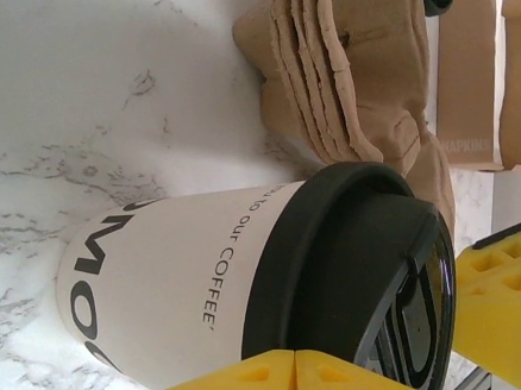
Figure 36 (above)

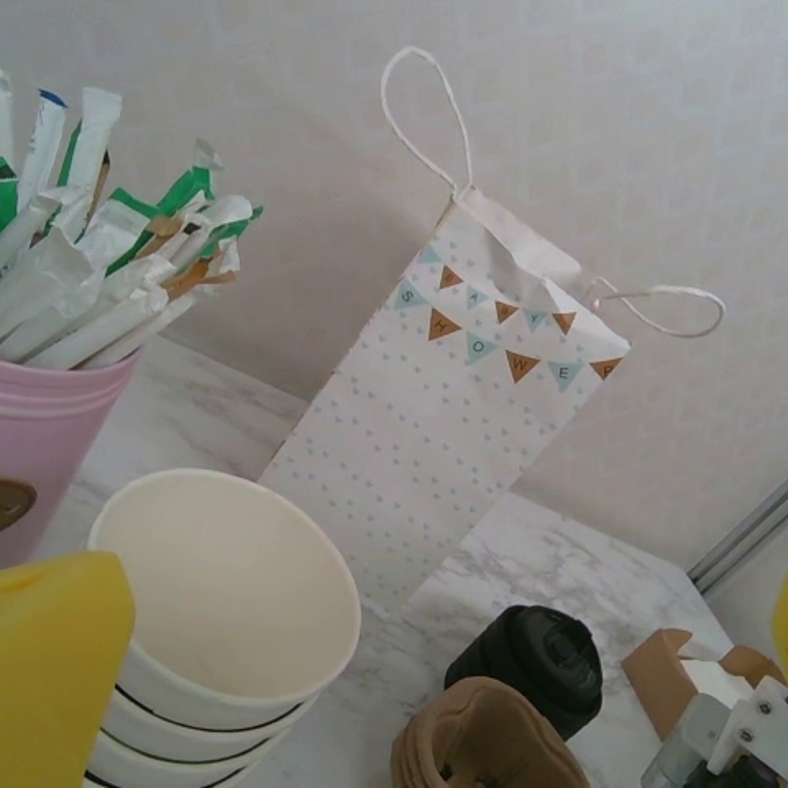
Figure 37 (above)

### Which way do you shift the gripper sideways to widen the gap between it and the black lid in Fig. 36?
left

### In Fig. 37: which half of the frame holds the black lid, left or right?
right

